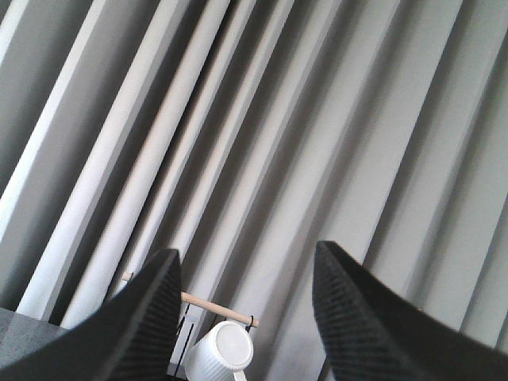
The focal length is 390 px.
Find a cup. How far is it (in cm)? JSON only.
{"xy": [219, 357], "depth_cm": 58.4}
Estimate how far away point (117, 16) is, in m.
0.770
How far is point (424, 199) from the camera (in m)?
0.923
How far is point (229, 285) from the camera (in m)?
0.858
